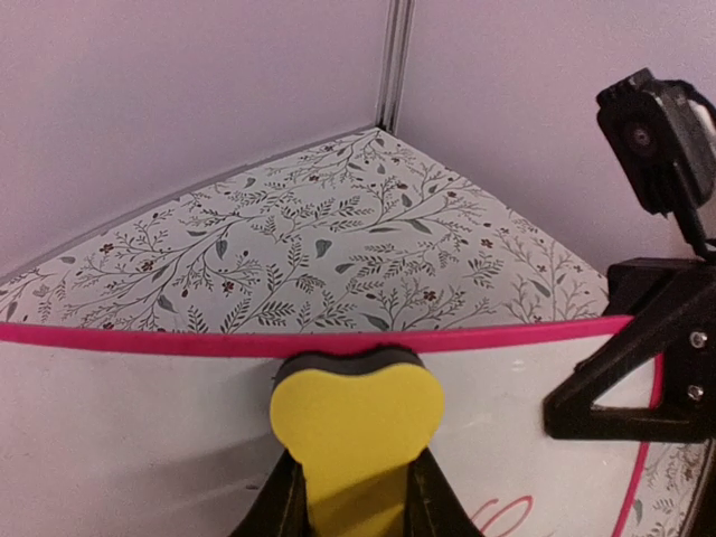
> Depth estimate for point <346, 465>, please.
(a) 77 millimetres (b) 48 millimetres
a
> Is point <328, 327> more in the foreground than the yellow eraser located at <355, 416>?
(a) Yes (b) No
b
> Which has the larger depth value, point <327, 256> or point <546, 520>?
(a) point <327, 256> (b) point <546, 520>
a
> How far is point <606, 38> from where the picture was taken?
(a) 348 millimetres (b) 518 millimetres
a
